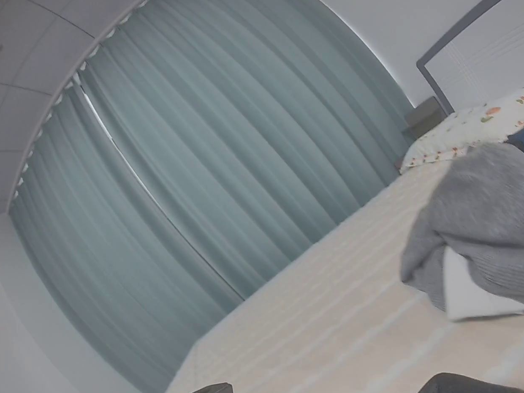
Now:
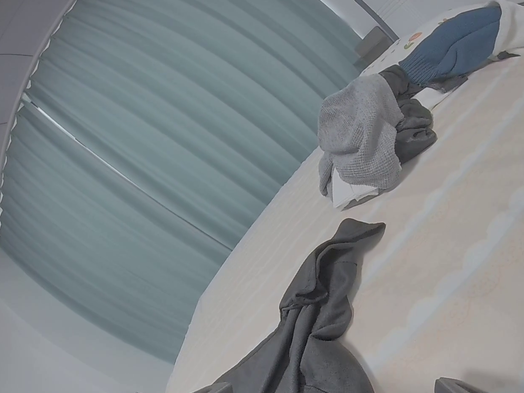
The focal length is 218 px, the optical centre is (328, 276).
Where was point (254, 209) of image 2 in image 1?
[276, 262]
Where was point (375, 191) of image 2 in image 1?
[523, 311]
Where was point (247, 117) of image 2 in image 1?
[288, 164]
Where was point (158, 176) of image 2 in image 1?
[183, 202]
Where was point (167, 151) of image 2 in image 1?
[199, 179]
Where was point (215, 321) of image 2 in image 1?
out of view
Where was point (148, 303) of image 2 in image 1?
[139, 329]
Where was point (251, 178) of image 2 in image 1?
[279, 228]
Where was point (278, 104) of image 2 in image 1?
[322, 158]
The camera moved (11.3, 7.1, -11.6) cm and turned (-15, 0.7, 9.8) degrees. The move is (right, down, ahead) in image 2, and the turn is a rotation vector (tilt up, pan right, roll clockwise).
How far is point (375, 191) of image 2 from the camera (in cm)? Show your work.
Same point in image 1: (523, 311)
Lens distortion: too large to triangulate
Estimated depth ≈ 27.2 cm
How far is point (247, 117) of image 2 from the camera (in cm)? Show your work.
Same point in image 1: (288, 164)
Lens distortion: too large to triangulate
Estimated depth ≈ 109.9 cm
